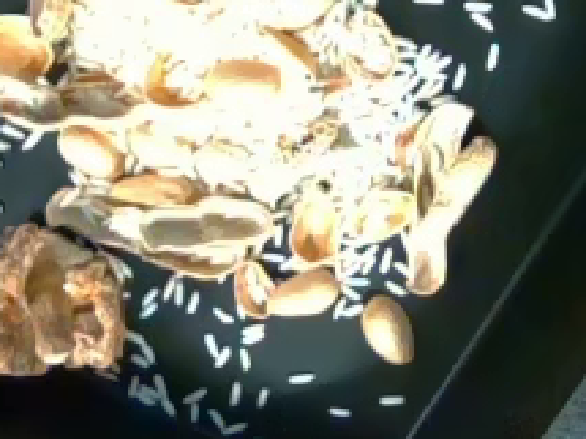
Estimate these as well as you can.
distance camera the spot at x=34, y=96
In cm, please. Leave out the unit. 21.0
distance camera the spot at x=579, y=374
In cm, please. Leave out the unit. 19.8
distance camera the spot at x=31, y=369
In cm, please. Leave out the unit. 21.3
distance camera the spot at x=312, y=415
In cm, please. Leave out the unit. 24.1
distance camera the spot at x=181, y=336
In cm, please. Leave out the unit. 23.3
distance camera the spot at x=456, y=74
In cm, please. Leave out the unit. 21.7
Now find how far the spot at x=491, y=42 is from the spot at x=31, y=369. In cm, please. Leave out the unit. 13.6
